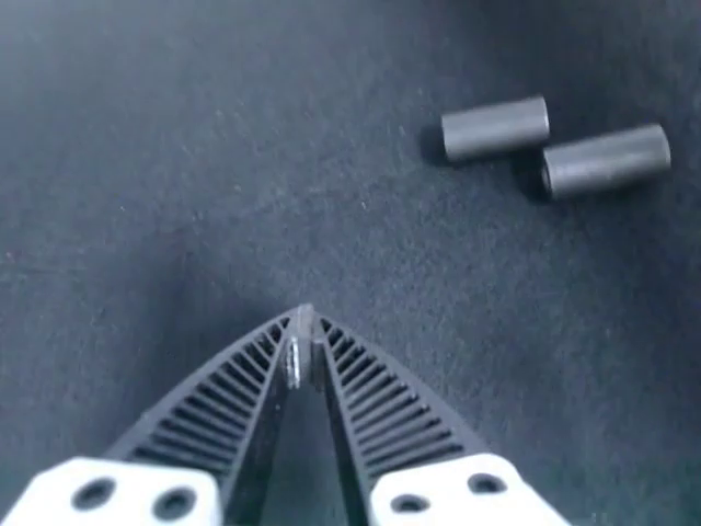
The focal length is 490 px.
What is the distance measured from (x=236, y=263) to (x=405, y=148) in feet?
0.268

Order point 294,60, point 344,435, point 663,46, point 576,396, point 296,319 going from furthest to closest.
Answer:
point 294,60 → point 663,46 → point 576,396 → point 296,319 → point 344,435

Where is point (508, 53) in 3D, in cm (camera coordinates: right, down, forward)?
(6.1, -8.2, 19.3)

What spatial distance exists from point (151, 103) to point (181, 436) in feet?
0.690

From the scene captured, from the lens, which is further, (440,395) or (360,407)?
(440,395)

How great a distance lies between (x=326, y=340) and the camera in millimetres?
115

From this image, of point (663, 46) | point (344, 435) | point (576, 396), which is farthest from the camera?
point (663, 46)

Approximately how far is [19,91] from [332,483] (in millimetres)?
284

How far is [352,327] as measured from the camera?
17.4cm

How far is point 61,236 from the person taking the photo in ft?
0.773

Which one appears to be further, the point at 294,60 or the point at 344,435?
the point at 294,60

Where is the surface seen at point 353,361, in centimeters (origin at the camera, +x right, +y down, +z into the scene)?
(0.0, 2.1, 10.8)

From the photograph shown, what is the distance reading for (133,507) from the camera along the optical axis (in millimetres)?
67

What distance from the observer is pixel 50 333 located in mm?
217

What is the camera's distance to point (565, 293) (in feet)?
0.512

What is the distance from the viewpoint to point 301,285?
0.187 metres

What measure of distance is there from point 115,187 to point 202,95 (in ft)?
0.197

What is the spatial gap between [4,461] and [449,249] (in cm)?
19.8

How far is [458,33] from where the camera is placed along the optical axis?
0.669ft

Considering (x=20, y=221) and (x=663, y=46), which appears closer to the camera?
(x=663, y=46)

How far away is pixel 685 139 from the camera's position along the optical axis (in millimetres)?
160

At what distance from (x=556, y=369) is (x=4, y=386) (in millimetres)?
223

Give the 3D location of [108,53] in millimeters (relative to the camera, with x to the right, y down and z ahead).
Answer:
(-133, -116, 273)
